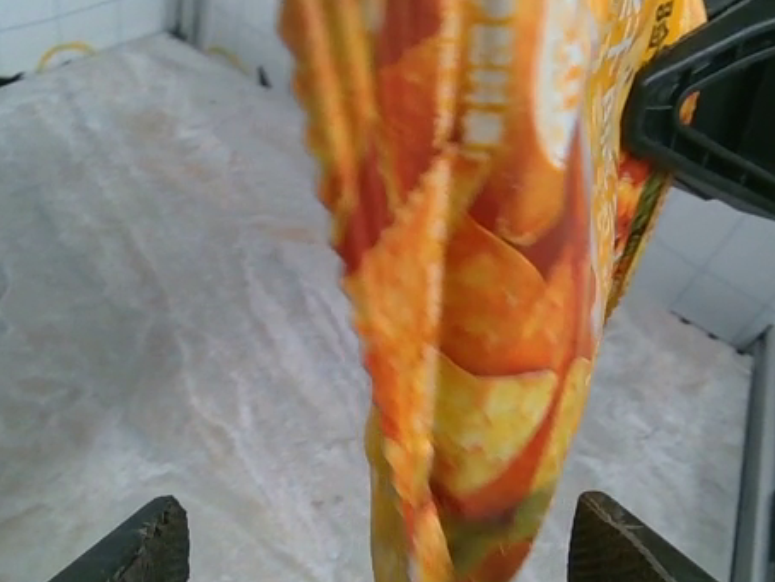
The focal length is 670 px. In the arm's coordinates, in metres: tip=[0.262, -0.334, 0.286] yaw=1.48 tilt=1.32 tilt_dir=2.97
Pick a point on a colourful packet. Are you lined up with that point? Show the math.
Colourful packet: at (468, 31)
Spot straight below the gripper: (379, 530)
Offset right in the picture ~ -0.013 m (as if seen from straight overhead; perspective puts the point's pixel right of the landing spot)
Offset up in the picture ~ 0.007 m
Picture right, in the arm's axes = (cos(yaw), sin(yaw)) = (cos(1.48), sin(1.48)) = (0.091, 0.996)
Picture up, in the arm's axes = (-sin(yaw), cos(yaw)) = (-0.996, 0.091)
Move = offset right * picture right + offset up * picture up = -0.013 * (0.091, 0.996) + 0.007 * (-0.996, 0.091) = (-0.008, -0.012) m
Target = tip + move = (0.262, -0.334) + (-0.008, -0.012) = (0.254, -0.346) m
Length of the move = sqrt((-0.008)**2 + (-0.012)**2) = 0.014 m
Lined up (within 0.02 m)? 0.014 < 0.02, so yes
